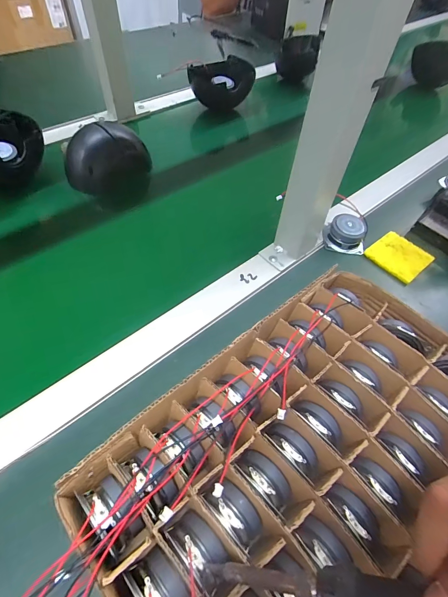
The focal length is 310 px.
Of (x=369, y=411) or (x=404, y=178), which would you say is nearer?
(x=369, y=411)

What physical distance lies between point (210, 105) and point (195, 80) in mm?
52

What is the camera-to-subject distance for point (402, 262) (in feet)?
1.294

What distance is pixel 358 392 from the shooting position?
25.3 cm

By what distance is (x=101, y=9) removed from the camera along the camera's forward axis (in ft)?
1.509

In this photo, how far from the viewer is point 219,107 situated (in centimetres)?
61.6

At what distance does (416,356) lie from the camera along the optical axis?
0.885 ft

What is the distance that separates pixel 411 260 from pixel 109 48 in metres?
0.563

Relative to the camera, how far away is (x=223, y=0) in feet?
3.305

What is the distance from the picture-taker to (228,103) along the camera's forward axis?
60.9 cm

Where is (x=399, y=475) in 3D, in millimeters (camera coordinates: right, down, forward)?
(123, 124, 216)

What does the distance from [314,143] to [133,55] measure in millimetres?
813

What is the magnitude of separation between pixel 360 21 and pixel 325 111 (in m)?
0.059

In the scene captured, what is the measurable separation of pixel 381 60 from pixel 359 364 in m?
0.242

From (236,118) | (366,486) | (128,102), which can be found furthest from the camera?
(236,118)

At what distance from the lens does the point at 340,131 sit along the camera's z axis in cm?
26.5

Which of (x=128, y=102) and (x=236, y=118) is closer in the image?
(x=128, y=102)

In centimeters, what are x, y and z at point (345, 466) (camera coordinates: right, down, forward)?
(8.4, 11.7, 21.5)

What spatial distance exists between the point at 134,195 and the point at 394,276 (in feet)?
1.250

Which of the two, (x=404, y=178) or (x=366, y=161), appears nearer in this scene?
(x=404, y=178)

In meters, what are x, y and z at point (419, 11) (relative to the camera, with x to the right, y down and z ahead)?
(0.786, -1.151, 1.239)

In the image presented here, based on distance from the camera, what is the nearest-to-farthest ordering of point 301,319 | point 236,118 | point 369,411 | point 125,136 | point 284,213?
1. point 369,411
2. point 301,319
3. point 284,213
4. point 125,136
5. point 236,118

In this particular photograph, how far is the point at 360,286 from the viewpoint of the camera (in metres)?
0.318
